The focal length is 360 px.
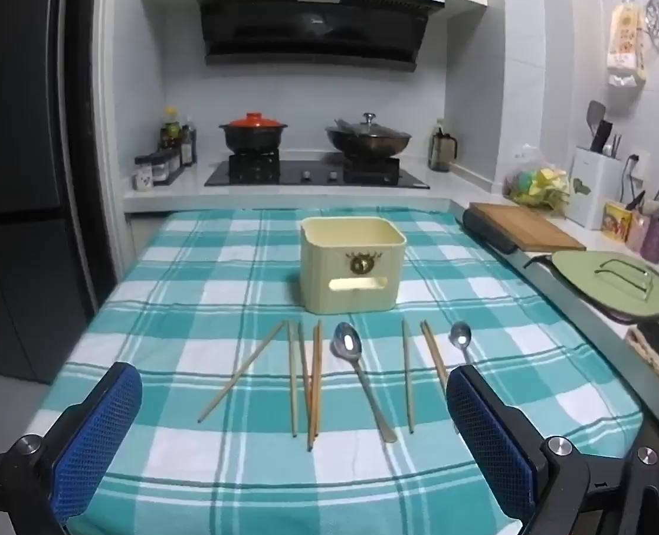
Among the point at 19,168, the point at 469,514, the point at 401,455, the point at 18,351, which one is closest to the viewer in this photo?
the point at 469,514

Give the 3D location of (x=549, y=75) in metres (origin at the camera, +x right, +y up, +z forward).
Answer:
(0.830, 0.689, 1.024)

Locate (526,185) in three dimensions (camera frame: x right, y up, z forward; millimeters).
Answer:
(669, 270, 1078)

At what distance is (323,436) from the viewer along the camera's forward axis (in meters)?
0.377

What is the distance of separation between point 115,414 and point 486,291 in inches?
28.71

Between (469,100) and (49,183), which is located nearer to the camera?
(49,183)

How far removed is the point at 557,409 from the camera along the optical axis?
407mm

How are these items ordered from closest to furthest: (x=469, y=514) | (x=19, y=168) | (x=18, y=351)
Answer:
(x=469, y=514)
(x=19, y=168)
(x=18, y=351)

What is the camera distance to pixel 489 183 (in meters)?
1.243

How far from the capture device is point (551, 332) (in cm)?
57.0

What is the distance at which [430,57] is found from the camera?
144.0cm

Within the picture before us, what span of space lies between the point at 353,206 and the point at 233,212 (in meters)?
0.357

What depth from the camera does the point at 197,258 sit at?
758mm

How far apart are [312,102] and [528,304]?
122.8 cm

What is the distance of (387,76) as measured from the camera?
1.460m

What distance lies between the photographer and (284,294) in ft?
2.142

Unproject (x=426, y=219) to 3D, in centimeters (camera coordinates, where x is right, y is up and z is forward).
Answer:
(30.0, 14.7, 108.7)

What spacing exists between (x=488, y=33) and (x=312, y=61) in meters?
0.739

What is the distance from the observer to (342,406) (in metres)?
0.421

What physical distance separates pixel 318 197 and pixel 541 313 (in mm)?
698

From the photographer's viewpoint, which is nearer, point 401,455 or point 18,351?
point 401,455

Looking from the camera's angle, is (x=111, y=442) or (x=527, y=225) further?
(x=527, y=225)

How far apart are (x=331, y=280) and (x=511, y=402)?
12.98 inches
